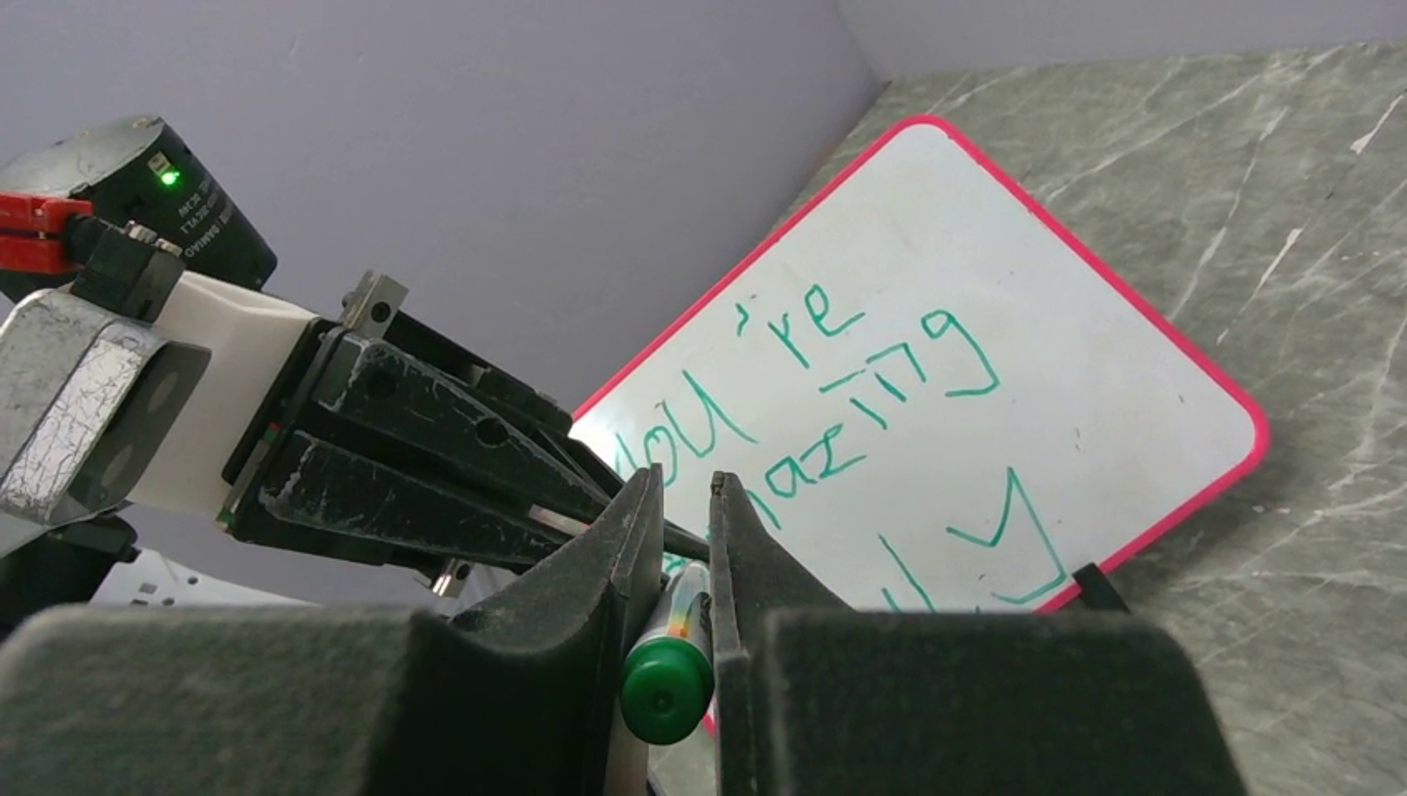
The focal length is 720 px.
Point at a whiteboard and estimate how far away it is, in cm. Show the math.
Pixel: (969, 422)
Opposite edges: (745, 263), (1076, 569)
Size in pixels = sqrt((1076 - 745)^2 + (569 - 263)^2) = 451 px
True size ≈ 26.8 cm
Distance = focal length * true size / size in pixels = 720 * 26.8 / 451 = 42.8 cm
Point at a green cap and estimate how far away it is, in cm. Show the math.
Pixel: (666, 687)
Opposite edges: (666, 637), (666, 743)
Size in pixels = 743 - 637 = 106 px
True size ≈ 1.2 cm
Distance = focal length * true size / size in pixels = 720 * 1.2 / 106 = 8.2 cm
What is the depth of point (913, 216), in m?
0.444
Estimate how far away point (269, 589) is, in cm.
72.9
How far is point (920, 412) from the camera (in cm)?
42.3
